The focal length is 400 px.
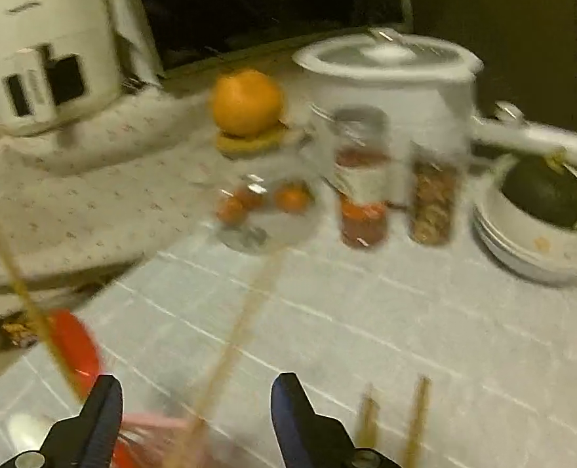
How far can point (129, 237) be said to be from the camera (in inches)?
25.15

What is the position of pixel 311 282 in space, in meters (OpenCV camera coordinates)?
(0.024, 0.049, 0.414)

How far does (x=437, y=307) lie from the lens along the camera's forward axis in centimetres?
36.8

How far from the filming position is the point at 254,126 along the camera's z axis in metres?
0.40

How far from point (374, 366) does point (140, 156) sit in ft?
1.61

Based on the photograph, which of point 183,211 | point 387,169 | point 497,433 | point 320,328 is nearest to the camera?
point 497,433

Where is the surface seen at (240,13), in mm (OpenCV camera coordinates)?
(-53, -327, 530)

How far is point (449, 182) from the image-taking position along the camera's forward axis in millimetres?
398

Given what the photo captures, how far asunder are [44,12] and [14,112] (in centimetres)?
17.3

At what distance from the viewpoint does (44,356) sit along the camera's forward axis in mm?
360

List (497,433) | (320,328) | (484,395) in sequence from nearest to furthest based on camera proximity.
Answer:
1. (497,433)
2. (484,395)
3. (320,328)

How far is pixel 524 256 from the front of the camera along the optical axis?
358 mm

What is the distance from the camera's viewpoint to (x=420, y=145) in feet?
1.28

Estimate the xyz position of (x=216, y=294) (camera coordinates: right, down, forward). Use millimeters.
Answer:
(-75, 64, 415)

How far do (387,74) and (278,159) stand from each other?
0.15 m

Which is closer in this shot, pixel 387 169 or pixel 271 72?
pixel 387 169

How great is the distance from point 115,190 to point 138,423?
1.665ft

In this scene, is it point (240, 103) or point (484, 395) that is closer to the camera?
point (484, 395)

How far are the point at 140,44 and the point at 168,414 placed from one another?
0.48m

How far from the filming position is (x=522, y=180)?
358 millimetres

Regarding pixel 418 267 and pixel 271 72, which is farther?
pixel 271 72

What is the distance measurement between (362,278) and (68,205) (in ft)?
1.59

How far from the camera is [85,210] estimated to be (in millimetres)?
611
